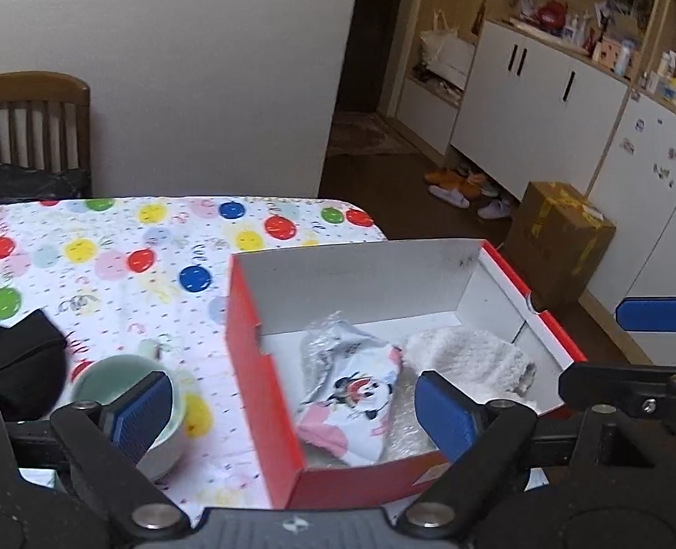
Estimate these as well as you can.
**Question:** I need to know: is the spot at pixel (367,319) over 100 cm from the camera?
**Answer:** No

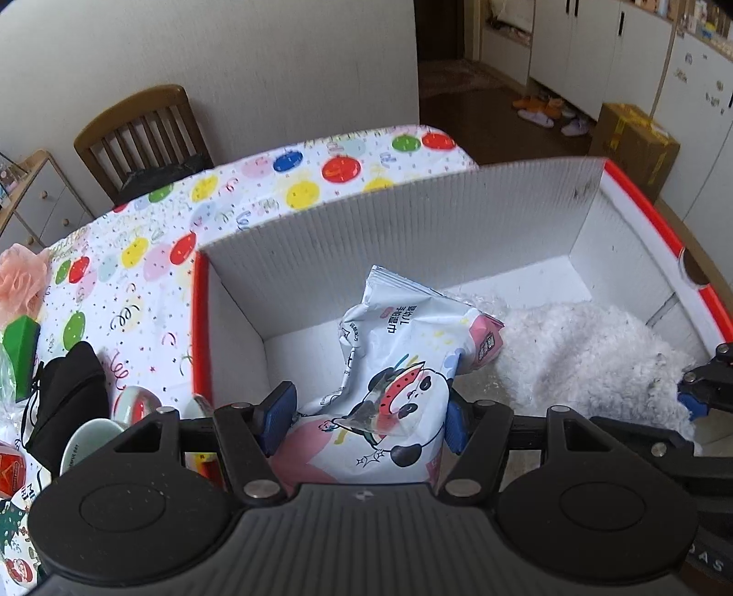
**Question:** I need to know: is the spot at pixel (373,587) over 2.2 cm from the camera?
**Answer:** Yes

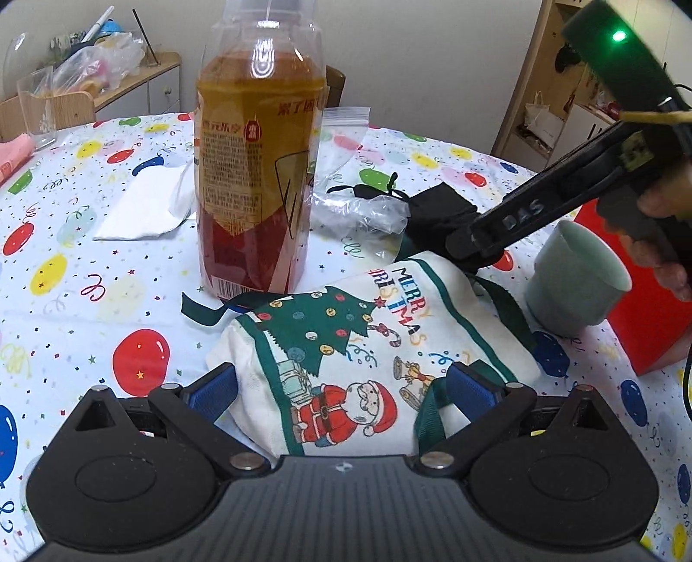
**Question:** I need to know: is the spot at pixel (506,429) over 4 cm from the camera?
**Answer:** Yes

